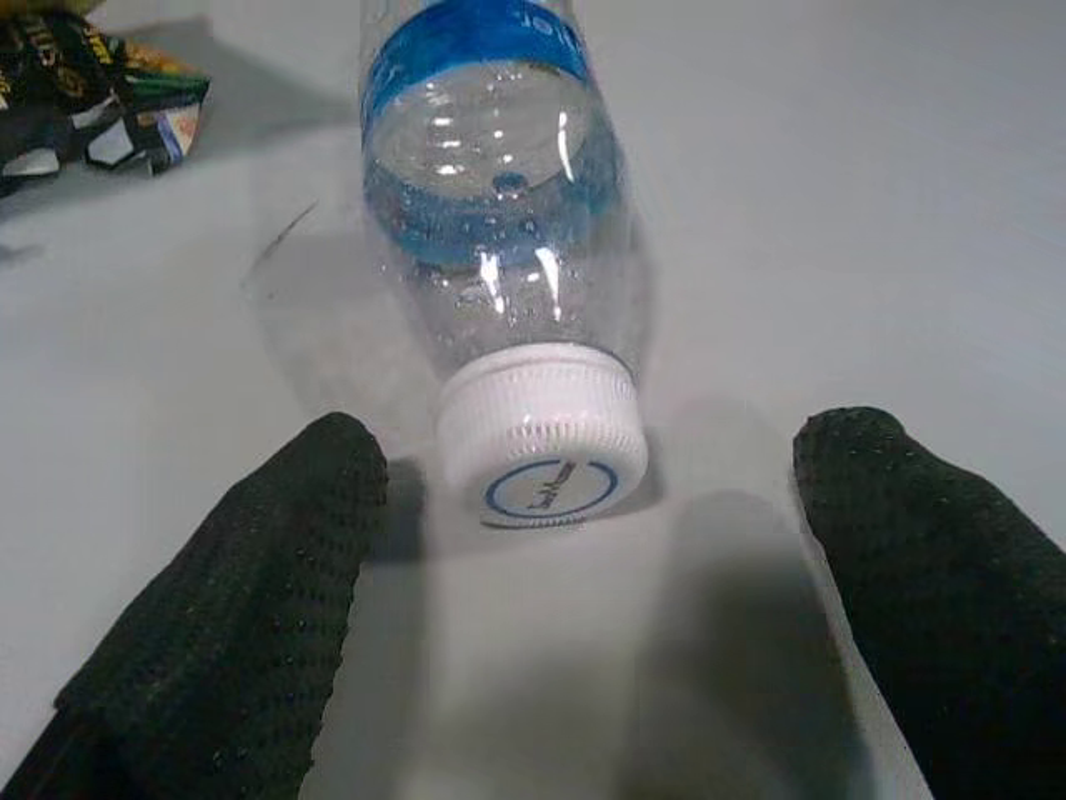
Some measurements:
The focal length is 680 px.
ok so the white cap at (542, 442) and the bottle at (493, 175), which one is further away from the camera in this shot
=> the bottle
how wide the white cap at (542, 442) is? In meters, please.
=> 0.028m
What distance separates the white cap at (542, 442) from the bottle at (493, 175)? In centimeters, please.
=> 5.5cm
